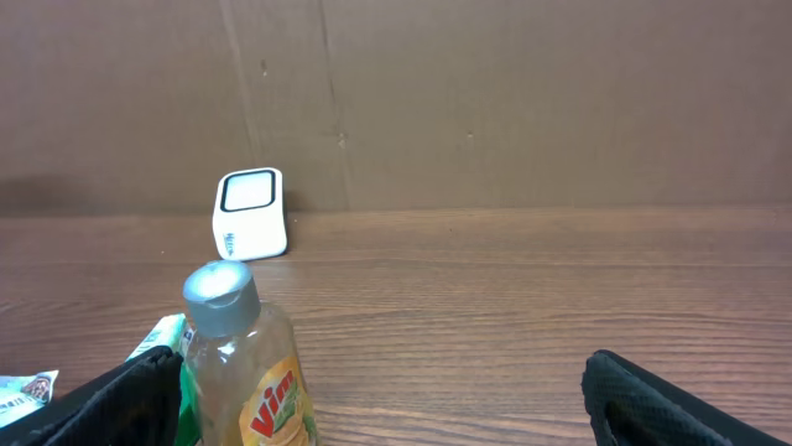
[INFO] pre-approach end effector alignment for the bottle: left: 6.8 centimeters; down: 9.4 centimeters
[INFO] the bottle depth along approach from the fingertips: 6.8 centimeters
